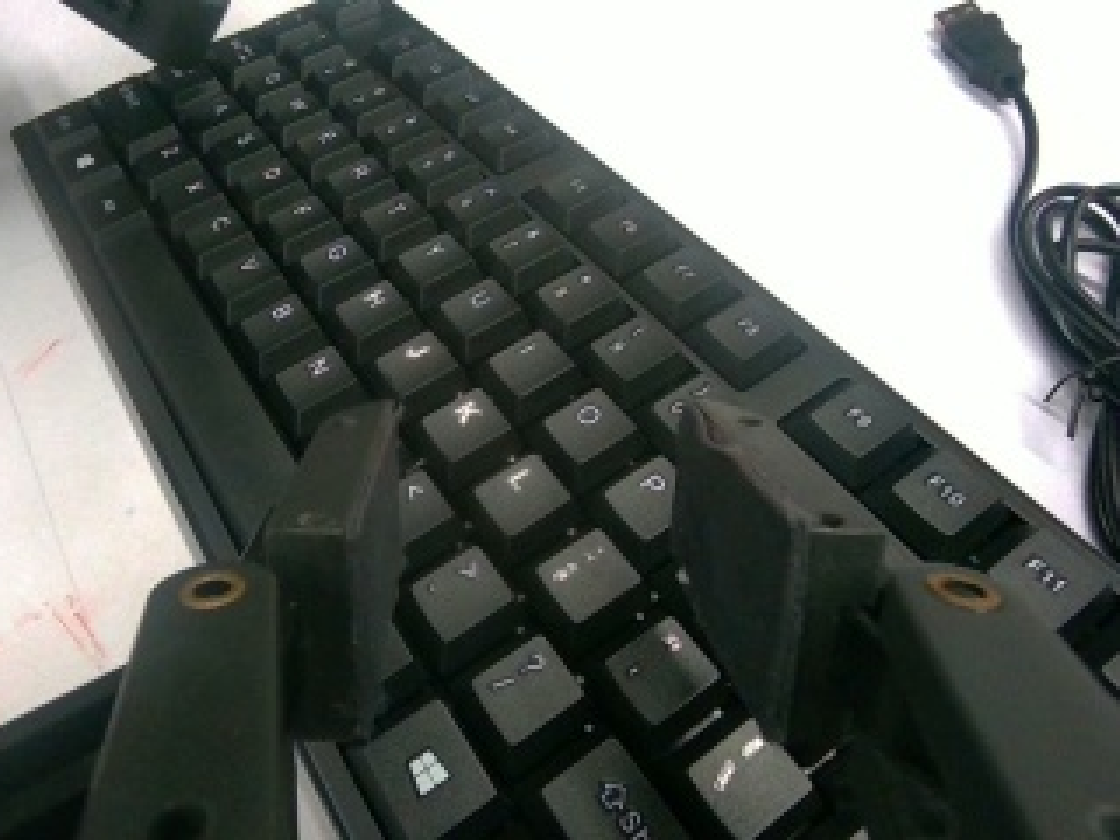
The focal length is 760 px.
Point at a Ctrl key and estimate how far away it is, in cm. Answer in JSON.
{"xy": [425, 778], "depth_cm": 11.3}
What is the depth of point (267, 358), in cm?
16.4
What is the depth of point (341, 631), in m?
0.073
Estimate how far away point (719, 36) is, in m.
0.257
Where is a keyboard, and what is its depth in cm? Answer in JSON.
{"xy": [344, 236], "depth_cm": 18.1}
